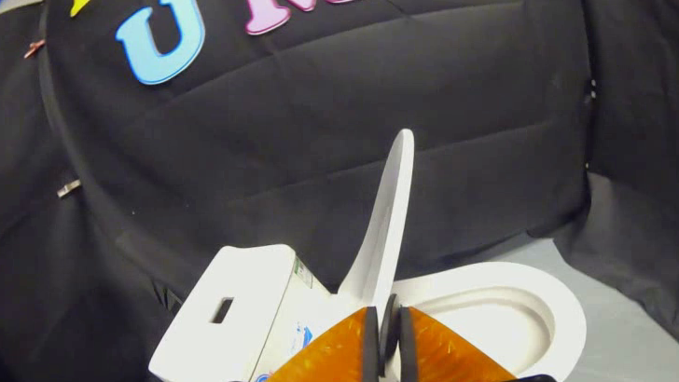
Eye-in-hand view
<question>Could you estimate how much farther the spot at (525, 216) is from the camera than the seat near (527, 306)? Use millimeters. Answer in a sentence.</question>
<answer>The front-to-back separation from the seat near (527, 306) back to the spot at (525, 216) is 469 mm.</answer>
<question>closest to cam between the tank near (228, 306) and the spot at (131, 273)? Answer in a sentence.</question>
<answer>Looking at the tank near (228, 306) and the spot at (131, 273), the camera sits closer to the tank near (228, 306).</answer>
<question>I'm checking: the spot at (452, 178) further than 1800 mm from the camera? Yes or no?</question>
<answer>No.</answer>
